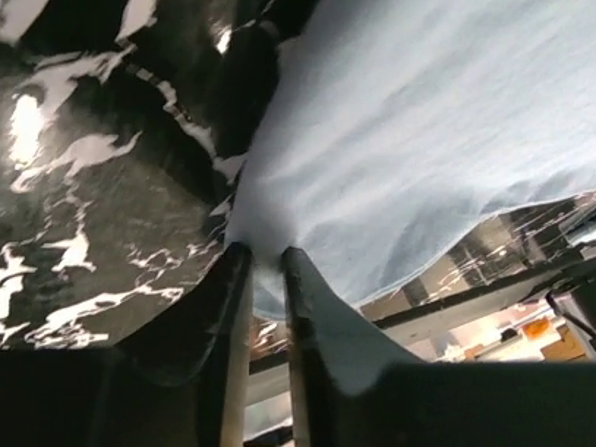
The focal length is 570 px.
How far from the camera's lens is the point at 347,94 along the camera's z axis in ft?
0.366

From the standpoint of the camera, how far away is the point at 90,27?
7.4cm

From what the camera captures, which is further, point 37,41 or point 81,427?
point 37,41

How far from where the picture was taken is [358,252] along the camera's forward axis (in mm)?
196

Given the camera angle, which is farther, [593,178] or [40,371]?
[593,178]

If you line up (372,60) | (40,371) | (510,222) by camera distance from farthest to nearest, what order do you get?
1. (510,222)
2. (372,60)
3. (40,371)

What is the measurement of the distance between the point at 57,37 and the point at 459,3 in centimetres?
6.9

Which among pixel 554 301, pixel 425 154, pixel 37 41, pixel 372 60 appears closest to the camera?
pixel 37 41

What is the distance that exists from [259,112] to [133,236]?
48 millimetres

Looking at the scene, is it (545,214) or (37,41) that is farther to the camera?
(545,214)

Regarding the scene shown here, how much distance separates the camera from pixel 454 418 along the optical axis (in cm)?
3.6

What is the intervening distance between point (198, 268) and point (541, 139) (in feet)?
0.394

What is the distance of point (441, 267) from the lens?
32.5 centimetres

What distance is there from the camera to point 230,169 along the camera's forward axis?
0.127 m

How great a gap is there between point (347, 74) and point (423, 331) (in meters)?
0.488

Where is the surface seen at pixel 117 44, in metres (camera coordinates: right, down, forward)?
(-0.026, -0.026, 0.079)

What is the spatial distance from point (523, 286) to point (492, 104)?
0.475m

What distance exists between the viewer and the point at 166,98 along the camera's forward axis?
95mm

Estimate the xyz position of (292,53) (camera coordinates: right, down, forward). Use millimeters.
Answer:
(-1, -30, 97)

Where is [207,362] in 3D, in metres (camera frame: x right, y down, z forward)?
(-0.013, 0.019, 0.079)

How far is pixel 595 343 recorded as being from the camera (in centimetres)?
65.5

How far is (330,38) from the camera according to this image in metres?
0.094

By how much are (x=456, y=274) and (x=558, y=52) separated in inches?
9.82
